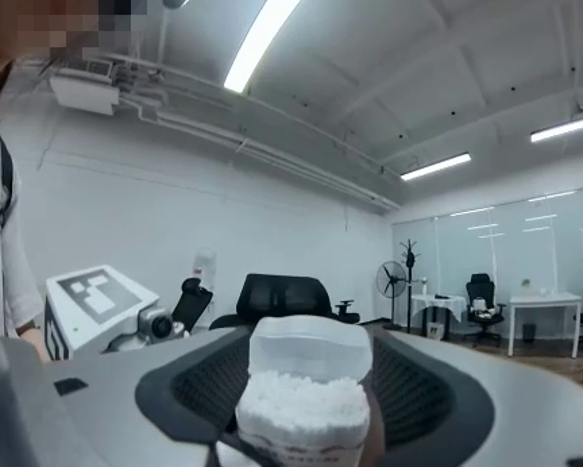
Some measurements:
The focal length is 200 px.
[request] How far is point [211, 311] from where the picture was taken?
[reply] Somewhere near 244 cm.
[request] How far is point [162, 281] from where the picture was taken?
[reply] Somewhere near 230 cm.
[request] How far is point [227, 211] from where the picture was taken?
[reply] Somewhere near 287 cm.
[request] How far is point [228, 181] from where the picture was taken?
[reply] Somewhere near 294 cm.
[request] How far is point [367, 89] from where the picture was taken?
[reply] Somewhere near 236 cm.
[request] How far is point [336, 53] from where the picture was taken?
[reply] Somewhere near 204 cm.
